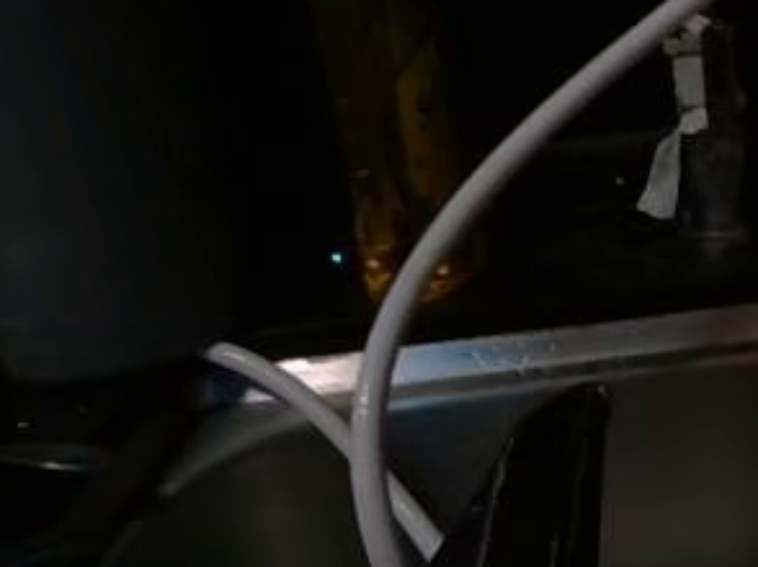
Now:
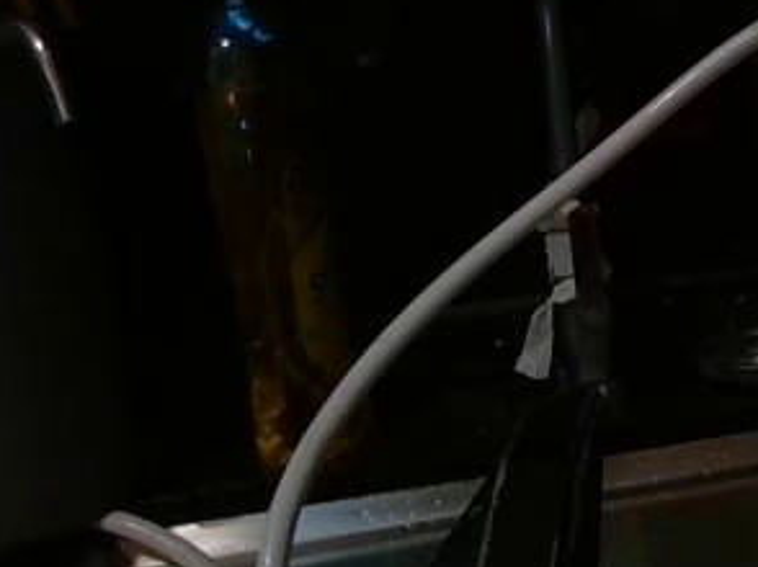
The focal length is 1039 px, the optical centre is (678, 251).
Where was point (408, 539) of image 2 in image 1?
[521, 386]
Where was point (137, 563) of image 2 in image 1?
[247, 395]
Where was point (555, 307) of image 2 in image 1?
[683, 140]
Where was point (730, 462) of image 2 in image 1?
out of view
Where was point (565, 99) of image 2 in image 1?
out of view
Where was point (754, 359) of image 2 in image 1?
out of view
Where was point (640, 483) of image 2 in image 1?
out of view
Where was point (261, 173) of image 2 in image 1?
out of view
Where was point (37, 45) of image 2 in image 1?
out of view
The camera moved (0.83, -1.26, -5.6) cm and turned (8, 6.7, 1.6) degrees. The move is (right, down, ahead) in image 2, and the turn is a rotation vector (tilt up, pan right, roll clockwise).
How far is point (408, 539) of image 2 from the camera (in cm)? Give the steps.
In image 1: (521, 386)
Lens distortion: small
Corrected for the turn = (521, 386) rotated by (-8, -6.7, -1.6) degrees = (393, 549)
Disparity in x = 393 − 408 = -15 px
Pixels from centre = 393 − 678 = -285 px
Depth = (focal length × move right − pixels from centre × move ahead) ÷ disparity = (1039 × 0.83 − (-285) × (-5.6)) ÷ (-15) = (862.37 − 1596) ÷ (-15) = -733.63 ÷ (-15) = 48.9 cm
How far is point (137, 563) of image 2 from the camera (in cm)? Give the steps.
In image 1: (247, 395)
Lens distortion: small
Corrected for the turn = (247, 395) rotated by (-8, -6.7, -1.6) degrees = (86, 575)
Disparity in x = 86 − 137 = -51 px
Pixels from centre = 86 − 678 = -592 px
Depth = (focal length × move right − pixels from centre × move ahead) ÷ disparity = (1039 × 0.83 − (-592) × (-5.6)) ÷ (-51) = (862.37 − 3315.2) ÷ (-51) = -2452.83 ÷ (-51) = 48.1 cm
